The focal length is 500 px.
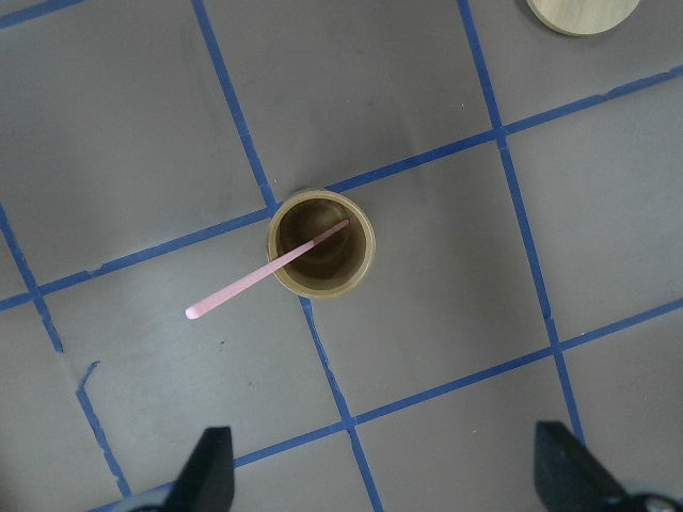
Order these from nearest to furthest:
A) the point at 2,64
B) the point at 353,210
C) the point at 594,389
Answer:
1. the point at 353,210
2. the point at 2,64
3. the point at 594,389

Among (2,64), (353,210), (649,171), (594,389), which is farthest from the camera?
(594,389)

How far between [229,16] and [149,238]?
222 millimetres

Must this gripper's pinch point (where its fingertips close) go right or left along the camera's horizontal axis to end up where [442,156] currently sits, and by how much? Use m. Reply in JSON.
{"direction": "right", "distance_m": 0.086}

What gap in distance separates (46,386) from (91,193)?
202 millimetres

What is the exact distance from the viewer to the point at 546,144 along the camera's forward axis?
0.501 m

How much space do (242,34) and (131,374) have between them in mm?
351

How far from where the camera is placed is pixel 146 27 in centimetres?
45.4

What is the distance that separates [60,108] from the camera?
0.458 meters

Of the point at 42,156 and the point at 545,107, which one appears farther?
the point at 545,107

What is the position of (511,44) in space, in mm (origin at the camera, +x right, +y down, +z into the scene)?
(163, -206, 483)

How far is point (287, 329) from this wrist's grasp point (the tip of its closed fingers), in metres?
0.357

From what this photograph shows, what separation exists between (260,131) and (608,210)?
14.39 inches

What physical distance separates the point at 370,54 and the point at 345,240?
0.179 metres

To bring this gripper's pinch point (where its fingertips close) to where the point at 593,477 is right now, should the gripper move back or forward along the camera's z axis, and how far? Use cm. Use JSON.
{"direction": "back", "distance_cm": 4.7}

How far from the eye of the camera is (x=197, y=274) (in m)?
0.493

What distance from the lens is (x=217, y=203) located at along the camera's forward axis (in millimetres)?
484

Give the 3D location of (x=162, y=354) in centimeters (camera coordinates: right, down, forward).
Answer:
(-18.3, 10.0, 50.3)

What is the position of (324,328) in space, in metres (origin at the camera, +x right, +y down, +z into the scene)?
(-0.019, 0.074, 0.513)

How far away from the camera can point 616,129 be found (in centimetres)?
50.4

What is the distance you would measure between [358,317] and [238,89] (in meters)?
0.253

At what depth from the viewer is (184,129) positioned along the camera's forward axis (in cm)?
47.0

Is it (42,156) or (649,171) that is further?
(649,171)

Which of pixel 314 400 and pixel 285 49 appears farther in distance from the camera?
pixel 314 400

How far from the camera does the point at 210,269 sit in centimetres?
49.4

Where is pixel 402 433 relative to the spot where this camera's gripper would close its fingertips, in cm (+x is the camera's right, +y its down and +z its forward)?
(5.2, 13.5, 37.8)

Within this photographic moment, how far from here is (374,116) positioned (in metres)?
0.483
